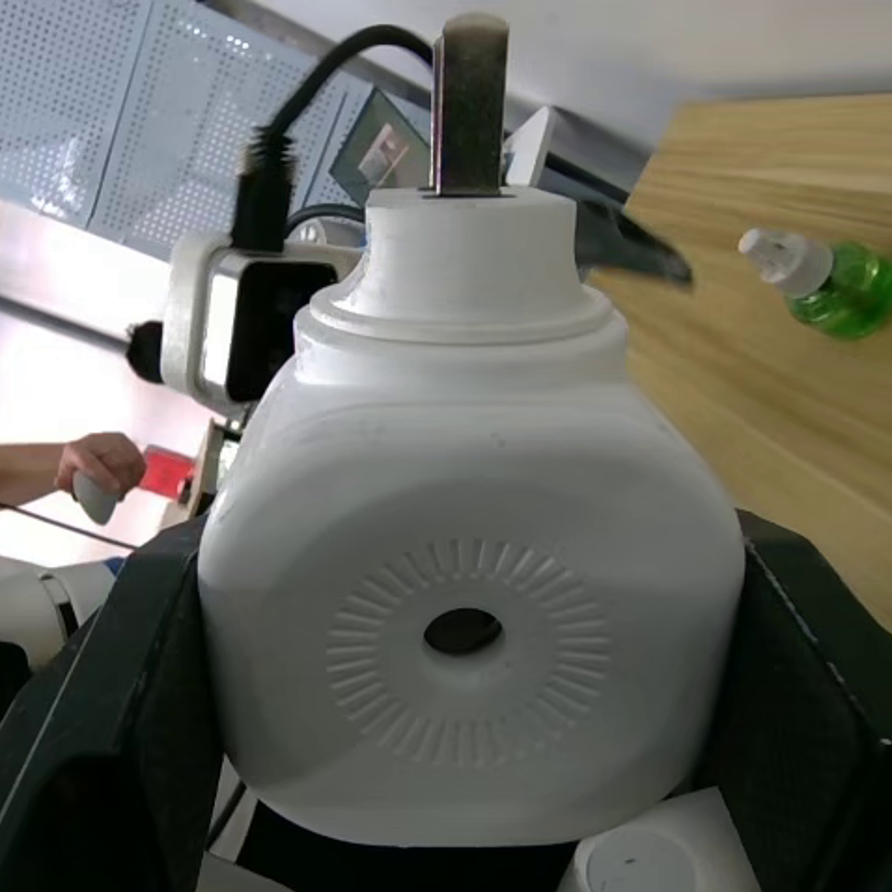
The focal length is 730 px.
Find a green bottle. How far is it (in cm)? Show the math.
Position in the image: (840, 288)
Edge pixels: (739, 241), (890, 311)
Size in pixels = sqrt((890 - 739)^2 + (311 - 241)^2) = 166 px
Physical size ≈ 8.1 cm
Distance from the camera = focal length * physical size / size in pixels = 730 * 8.1 / 166 = 35.6 cm
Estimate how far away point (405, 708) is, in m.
0.08
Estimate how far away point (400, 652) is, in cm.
7.6
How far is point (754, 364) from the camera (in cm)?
42.6
